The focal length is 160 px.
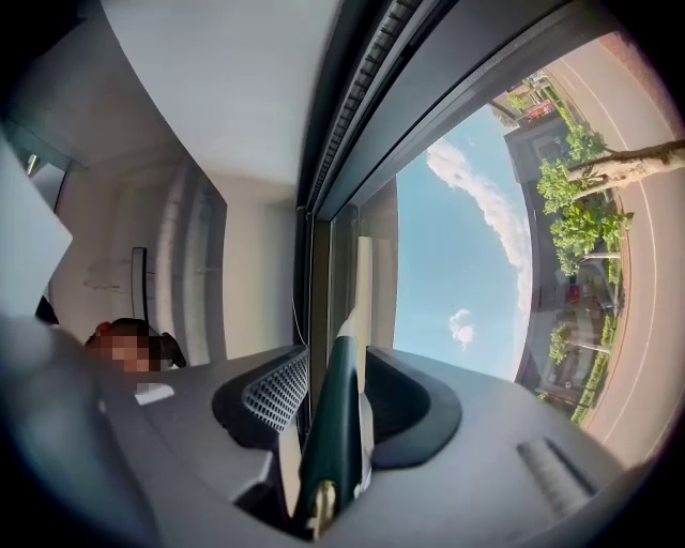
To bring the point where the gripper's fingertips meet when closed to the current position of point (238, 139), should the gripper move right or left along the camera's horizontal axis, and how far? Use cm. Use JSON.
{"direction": "left", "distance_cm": 17.0}

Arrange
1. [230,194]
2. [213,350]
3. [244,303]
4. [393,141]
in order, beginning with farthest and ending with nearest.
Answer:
[213,350] → [244,303] → [230,194] → [393,141]

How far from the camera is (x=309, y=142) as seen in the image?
0.217 meters

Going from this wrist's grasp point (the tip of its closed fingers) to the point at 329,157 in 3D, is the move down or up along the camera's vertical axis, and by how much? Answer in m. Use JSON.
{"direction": "up", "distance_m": 0.220}

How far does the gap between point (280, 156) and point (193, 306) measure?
78.7 centimetres

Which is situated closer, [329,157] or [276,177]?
[329,157]

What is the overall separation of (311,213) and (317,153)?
21.1 centimetres

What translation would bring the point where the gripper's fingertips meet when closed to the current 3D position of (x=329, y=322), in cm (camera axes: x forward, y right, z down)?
(39.8, -3.2, 11.4)

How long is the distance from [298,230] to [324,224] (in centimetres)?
8.4

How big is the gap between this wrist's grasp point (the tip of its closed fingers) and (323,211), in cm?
37.8

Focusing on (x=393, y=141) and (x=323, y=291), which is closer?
(x=393, y=141)

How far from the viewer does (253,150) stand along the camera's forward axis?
24.0 centimetres

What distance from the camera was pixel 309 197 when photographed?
14.26 inches

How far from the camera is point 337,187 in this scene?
28.8 cm

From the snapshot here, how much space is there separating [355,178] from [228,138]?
0.771ft

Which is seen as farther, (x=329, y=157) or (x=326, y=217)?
(x=326, y=217)

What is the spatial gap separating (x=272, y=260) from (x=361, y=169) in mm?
428

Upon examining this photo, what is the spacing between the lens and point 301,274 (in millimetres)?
453

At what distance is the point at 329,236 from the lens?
50.1cm

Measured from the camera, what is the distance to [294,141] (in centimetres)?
22.8

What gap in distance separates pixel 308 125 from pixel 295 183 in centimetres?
20.2

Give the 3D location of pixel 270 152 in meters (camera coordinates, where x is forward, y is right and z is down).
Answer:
(0.251, -0.133, -0.222)

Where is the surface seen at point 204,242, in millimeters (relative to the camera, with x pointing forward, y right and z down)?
(636, -649, -134)

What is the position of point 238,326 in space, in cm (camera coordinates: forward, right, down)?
(49.5, -35.9, 19.7)

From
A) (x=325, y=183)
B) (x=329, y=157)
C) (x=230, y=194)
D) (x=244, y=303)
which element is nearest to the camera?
(x=329, y=157)

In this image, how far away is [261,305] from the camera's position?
0.522m

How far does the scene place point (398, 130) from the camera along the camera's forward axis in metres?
0.138
